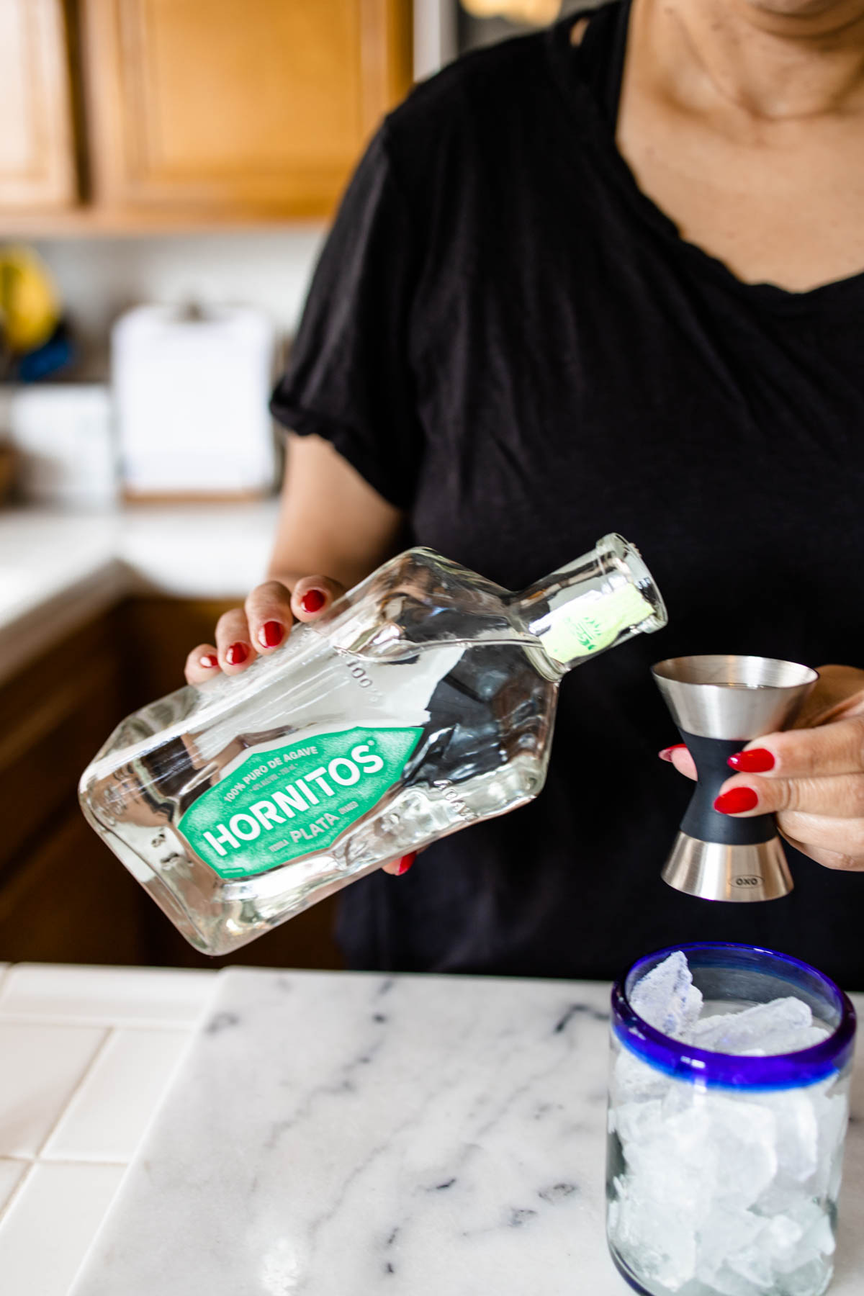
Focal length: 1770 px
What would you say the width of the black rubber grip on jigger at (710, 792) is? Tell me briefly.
Approximately 31 mm.

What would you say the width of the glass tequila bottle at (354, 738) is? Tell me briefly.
Around 92 mm across.

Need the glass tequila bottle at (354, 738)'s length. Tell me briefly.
221 mm or so.

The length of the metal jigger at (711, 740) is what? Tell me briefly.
Maybe 83 mm.

